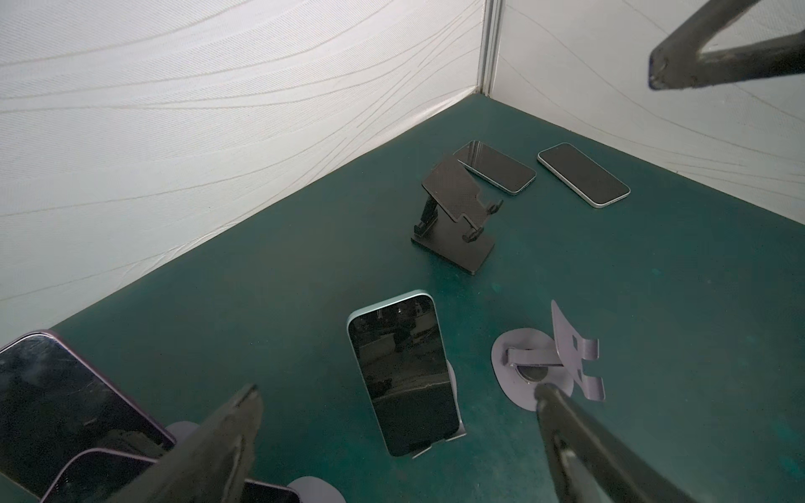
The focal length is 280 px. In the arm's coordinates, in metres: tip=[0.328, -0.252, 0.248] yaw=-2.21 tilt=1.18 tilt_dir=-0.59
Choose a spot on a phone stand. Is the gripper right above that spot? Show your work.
Phone stand: at (451, 236)
Going straight down, the gripper lands at: (420, 468)
Offset right in the image ≈ 0.065 m
Offset up in the image ≈ 0.269 m
Image right, in the arm's axes = (cos(yaw), sin(yaw)) = (cos(-2.21), sin(-2.21)) = (-0.597, -0.803)
Image up, in the arm's axes = (-sin(yaw), cos(yaw)) = (0.803, -0.597)
Move = offset right × image right + offset up × image up = 0.065 × (-0.597, -0.803) + 0.269 × (0.803, -0.597) = (0.177, -0.213) m
New position = tip + move = (0.328, -0.252) + (0.177, -0.213) = (0.505, -0.465) m
Distance to move = √(0.177² + (-0.213)²) = 0.277 m
Lined up (within 0.02 m)? 0.277 ≥ 0.02, so no
